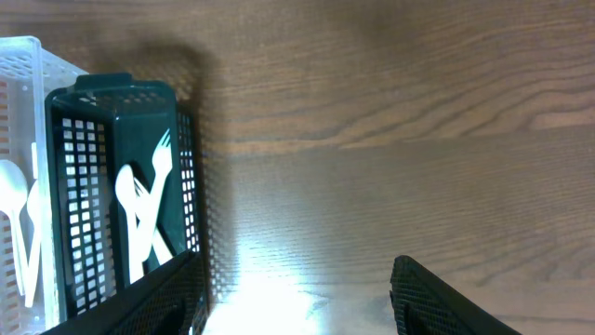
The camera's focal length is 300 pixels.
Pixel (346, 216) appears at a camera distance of 14.2 in.
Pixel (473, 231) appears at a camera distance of 14.0 in.
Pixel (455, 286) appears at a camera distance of 14.1 in.
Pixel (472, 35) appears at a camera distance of 13.8 in.
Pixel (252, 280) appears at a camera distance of 14.5 in.
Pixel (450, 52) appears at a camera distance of 13.9 in.
